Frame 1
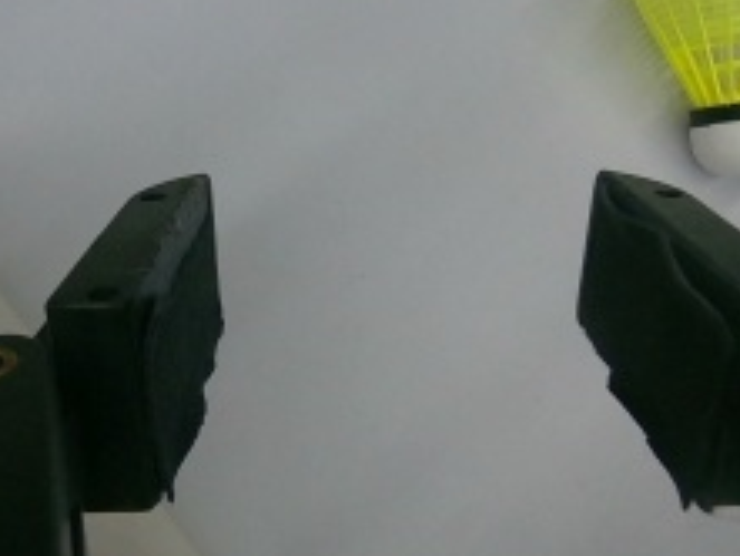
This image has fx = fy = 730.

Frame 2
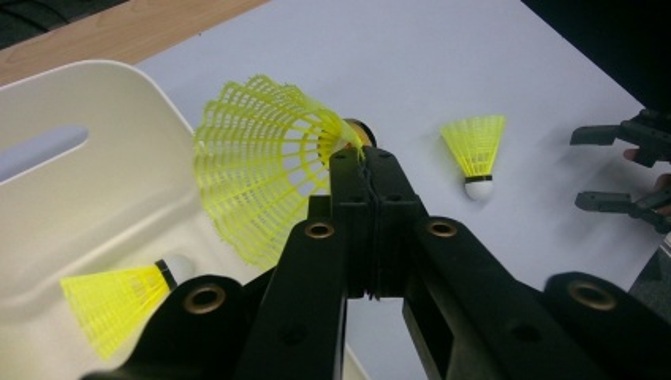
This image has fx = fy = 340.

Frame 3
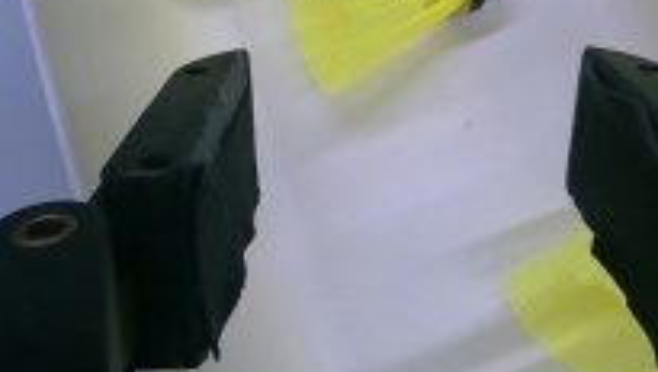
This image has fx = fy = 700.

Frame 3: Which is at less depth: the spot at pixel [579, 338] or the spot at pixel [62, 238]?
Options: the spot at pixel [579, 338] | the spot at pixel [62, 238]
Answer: the spot at pixel [62, 238]
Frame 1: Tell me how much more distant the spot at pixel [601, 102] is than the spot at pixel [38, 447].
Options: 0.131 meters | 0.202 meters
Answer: 0.202 meters
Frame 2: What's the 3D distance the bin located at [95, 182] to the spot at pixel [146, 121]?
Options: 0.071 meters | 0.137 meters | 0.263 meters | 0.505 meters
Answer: 0.071 meters
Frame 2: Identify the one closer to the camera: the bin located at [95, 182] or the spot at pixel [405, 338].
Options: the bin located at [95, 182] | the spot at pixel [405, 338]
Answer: the bin located at [95, 182]
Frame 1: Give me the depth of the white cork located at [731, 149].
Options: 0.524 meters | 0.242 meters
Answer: 0.242 meters
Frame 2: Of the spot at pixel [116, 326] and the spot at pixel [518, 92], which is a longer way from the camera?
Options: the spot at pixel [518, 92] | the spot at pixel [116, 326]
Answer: the spot at pixel [518, 92]
